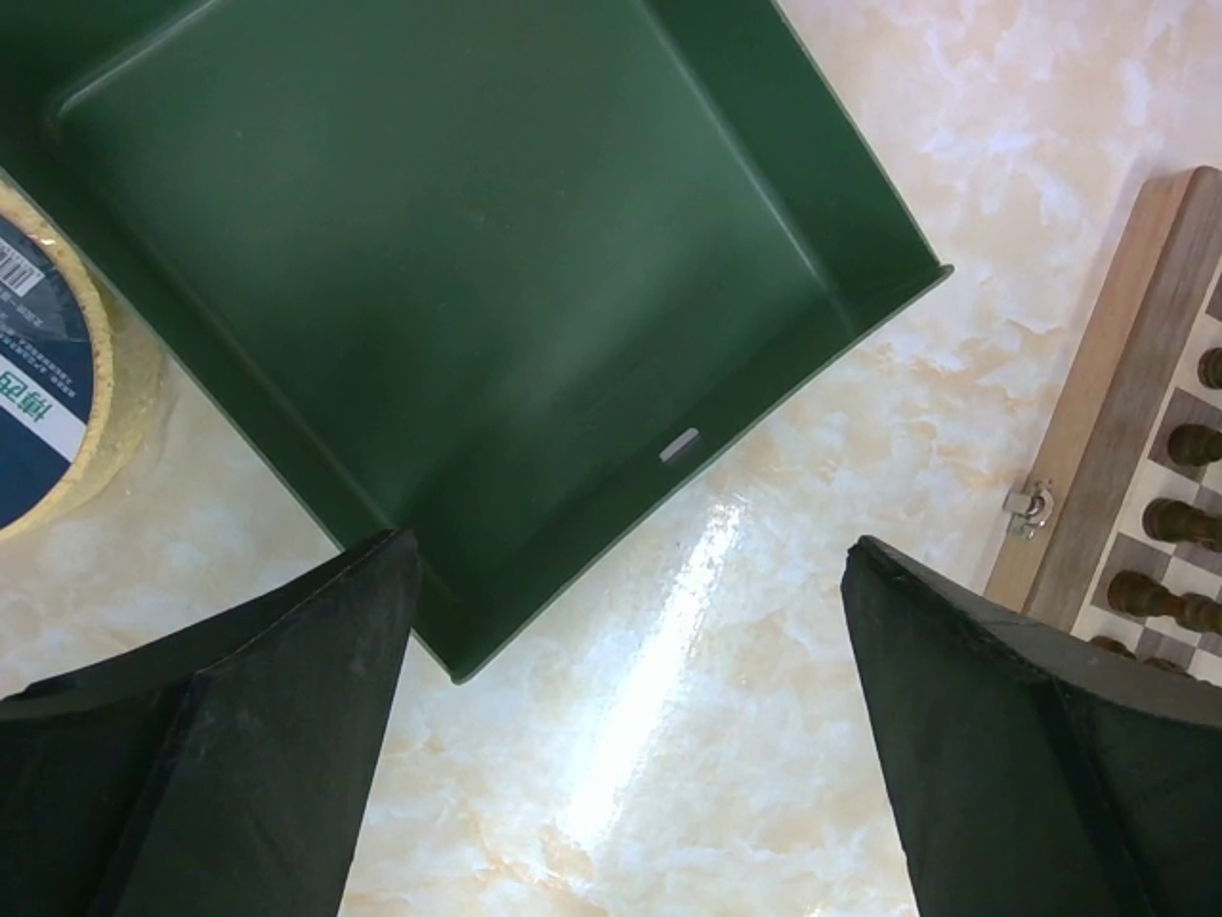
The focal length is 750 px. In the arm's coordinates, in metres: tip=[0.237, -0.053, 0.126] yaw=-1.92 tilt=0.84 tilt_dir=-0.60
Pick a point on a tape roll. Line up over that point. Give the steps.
Tape roll: pixel (48, 371)
Going straight down, the gripper lands at: (540, 495)
Error right in the image ≈ -0.130 m
Error up in the image ≈ 0.039 m
Image right, in the arm's axes = (cos(yaw), sin(yaw)) = (cos(-1.92), sin(-1.92)) = (-0.342, -0.940)
Image up, in the arm's axes = (-sin(yaw), cos(yaw)) = (0.940, -0.342)
Move = error right * image right + error up * image up = -0.130 * (-0.342, -0.940) + 0.039 * (0.940, -0.342) = (0.081, 0.109) m
Goal = tip + move = (0.237, -0.053) + (0.081, 0.109) = (0.318, 0.056) m
Distance to move = sqrt(0.081^2 + 0.109^2) = 0.136 m
Lined up to begin with (within 0.02 m)? 0.136 >= 0.02, so no
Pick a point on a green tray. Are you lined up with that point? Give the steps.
Green tray: pixel (478, 249)
Going straight down, the gripper lands at: (540, 495)
Error right in the image ≈ -0.020 m
Error up in the image ≈ 0.082 m
Image right, in the arm's axes = (cos(yaw), sin(yaw)) = (cos(-1.92), sin(-1.92)) = (-0.342, -0.940)
Image up, in the arm's axes = (-sin(yaw), cos(yaw)) = (0.940, -0.342)
Move = error right * image right + error up * image up = -0.020 * (-0.342, -0.940) + 0.082 * (0.940, -0.342) = (0.084, -0.009) m
Goal = tip + move = (0.237, -0.053) + (0.084, -0.009) = (0.321, -0.062) m
Distance to move = sqrt(0.084^2 + (-0.009)^2) = 0.084 m
Lined up (within 0.02 m)? 0.084 >= 0.02, so no
